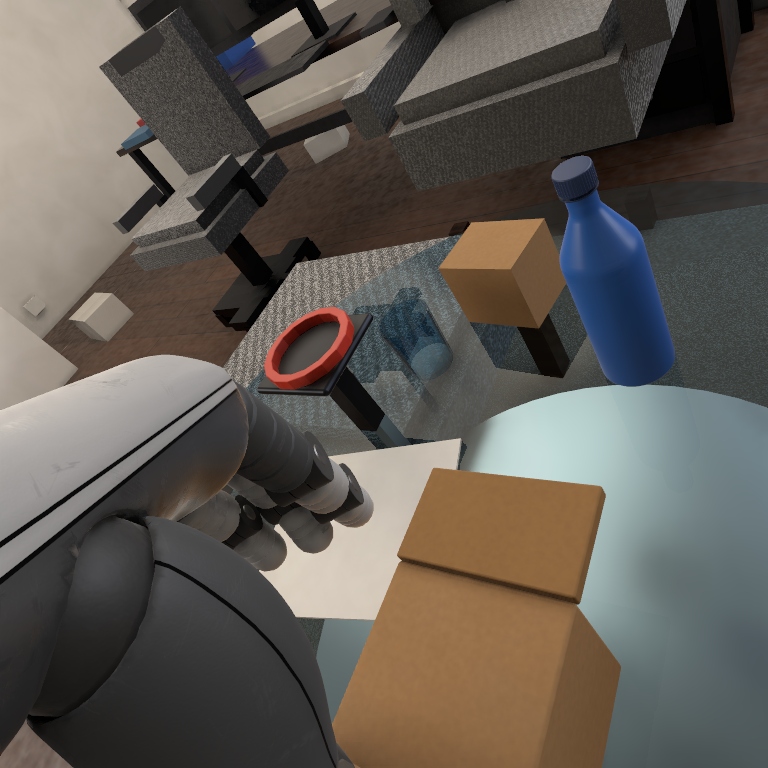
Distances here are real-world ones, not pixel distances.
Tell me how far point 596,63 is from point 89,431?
5.555ft

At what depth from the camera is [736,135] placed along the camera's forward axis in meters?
1.847

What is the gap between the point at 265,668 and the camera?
0.100m

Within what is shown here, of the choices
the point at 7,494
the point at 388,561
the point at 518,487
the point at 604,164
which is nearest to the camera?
the point at 7,494

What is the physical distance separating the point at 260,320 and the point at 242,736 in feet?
5.107

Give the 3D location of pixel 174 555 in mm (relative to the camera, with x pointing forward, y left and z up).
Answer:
(98, 35, -29)

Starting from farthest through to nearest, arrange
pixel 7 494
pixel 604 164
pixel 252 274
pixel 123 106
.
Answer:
pixel 123 106, pixel 252 274, pixel 604 164, pixel 7 494

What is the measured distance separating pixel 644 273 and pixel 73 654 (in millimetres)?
472

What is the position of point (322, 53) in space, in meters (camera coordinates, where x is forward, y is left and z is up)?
(2.291, 0.243, 1.304)

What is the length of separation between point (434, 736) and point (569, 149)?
65.00 inches

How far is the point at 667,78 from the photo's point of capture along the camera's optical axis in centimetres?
189.3

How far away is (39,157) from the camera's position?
14.203ft

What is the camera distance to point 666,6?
1.306 m

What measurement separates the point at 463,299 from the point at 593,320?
0.224 metres

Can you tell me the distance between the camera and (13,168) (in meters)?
4.199

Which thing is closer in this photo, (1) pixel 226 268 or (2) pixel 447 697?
(2) pixel 447 697

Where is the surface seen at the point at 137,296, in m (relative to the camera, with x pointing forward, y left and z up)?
(3.869, 1.643, 0.583)

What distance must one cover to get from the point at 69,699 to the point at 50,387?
12.625 feet

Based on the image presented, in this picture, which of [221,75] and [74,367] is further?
[74,367]

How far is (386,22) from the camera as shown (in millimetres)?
1950

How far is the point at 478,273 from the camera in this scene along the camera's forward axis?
641mm

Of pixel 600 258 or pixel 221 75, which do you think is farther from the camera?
pixel 221 75

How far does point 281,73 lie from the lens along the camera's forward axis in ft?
7.400
